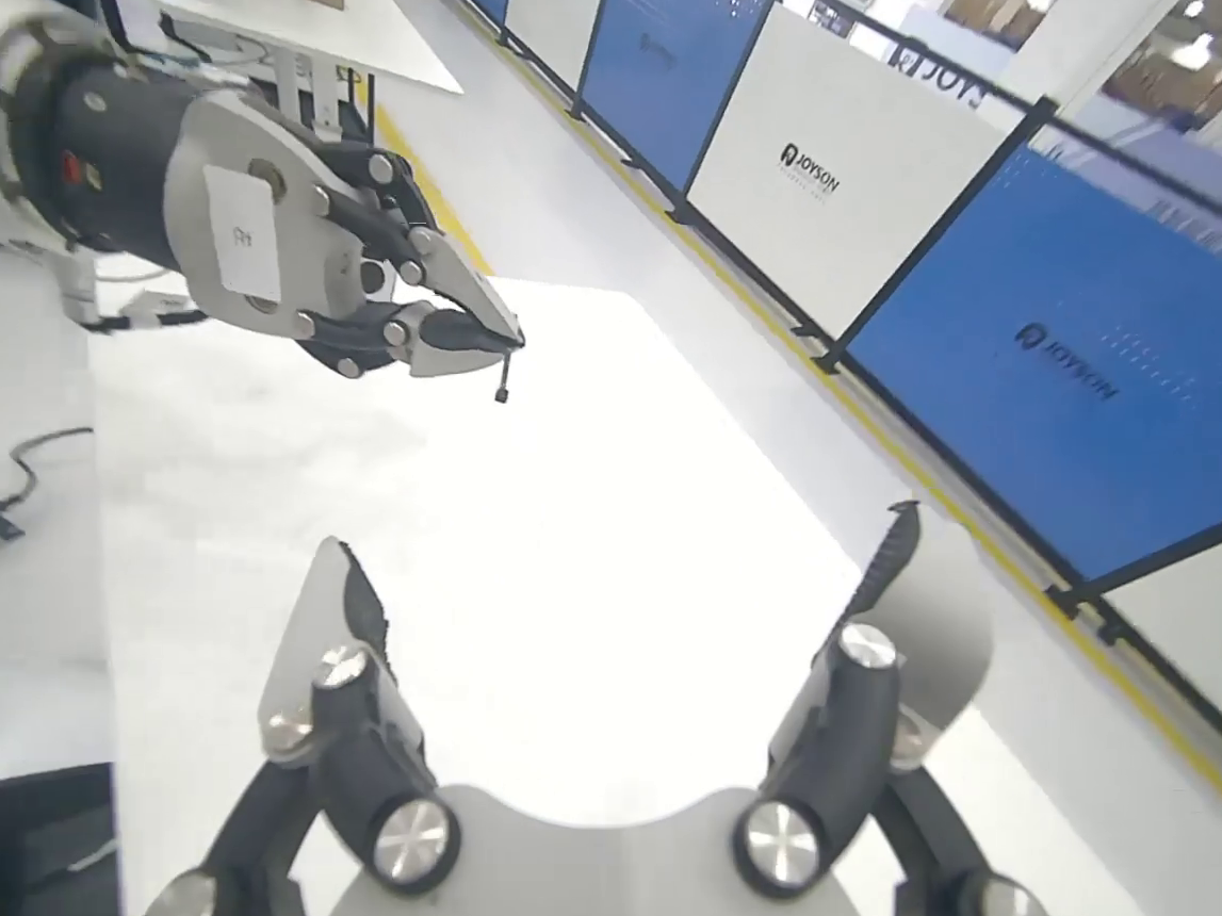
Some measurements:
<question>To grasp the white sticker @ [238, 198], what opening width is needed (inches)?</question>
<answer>1.0 inches</answer>
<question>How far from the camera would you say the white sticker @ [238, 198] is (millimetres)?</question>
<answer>188 millimetres</answer>
